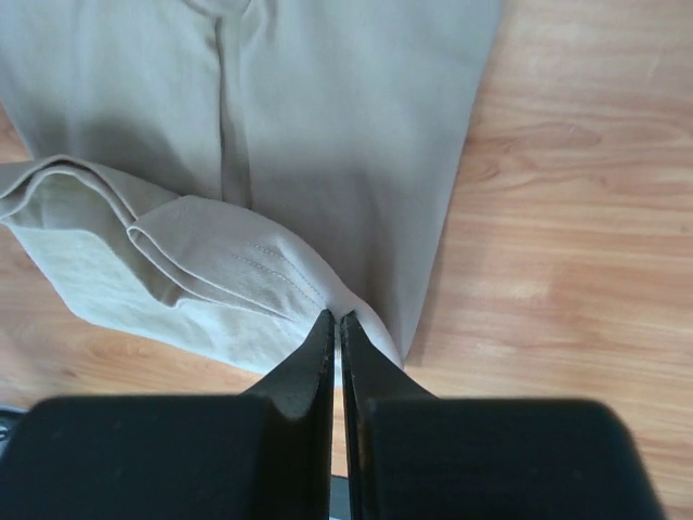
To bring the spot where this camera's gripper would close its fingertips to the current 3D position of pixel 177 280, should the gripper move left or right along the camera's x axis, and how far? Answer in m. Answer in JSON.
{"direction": "left", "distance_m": 0.071}

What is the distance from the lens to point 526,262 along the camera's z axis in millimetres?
203

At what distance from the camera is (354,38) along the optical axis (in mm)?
142

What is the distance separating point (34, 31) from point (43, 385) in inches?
16.98

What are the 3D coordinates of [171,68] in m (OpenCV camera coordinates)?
(-0.069, -0.077, 0.168)

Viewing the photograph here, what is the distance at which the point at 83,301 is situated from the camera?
0.228 m

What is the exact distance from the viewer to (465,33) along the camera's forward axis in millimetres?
141

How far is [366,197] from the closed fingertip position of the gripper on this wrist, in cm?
6.0

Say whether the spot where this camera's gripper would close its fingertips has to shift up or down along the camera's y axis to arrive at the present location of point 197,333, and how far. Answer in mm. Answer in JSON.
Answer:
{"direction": "down", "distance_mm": 22}

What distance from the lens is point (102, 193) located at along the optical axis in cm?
17.6

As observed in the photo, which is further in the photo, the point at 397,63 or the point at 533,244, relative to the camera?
the point at 533,244

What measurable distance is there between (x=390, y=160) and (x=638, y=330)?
0.532ft

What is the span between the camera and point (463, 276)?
0.717 feet

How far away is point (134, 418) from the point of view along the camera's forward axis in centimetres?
3.2

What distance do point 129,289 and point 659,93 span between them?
0.244 metres

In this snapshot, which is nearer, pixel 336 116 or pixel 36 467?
pixel 36 467

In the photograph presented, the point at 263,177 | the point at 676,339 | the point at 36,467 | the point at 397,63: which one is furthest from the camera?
the point at 676,339

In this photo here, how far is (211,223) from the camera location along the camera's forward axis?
0.176 m

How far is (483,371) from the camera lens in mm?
268

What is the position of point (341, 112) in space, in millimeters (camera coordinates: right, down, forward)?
(0, -56, 161)

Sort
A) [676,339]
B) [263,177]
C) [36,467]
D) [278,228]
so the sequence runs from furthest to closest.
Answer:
[676,339]
[263,177]
[278,228]
[36,467]

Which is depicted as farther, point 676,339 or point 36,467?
point 676,339

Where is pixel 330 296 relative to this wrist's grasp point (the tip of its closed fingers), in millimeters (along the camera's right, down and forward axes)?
(-3, -7, -4)

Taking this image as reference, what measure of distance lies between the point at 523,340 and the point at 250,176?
17.6 centimetres

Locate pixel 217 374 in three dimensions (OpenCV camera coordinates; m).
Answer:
(-0.105, 0.098, 0.353)

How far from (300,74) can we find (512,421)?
150 mm

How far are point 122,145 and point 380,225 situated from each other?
12.8 cm
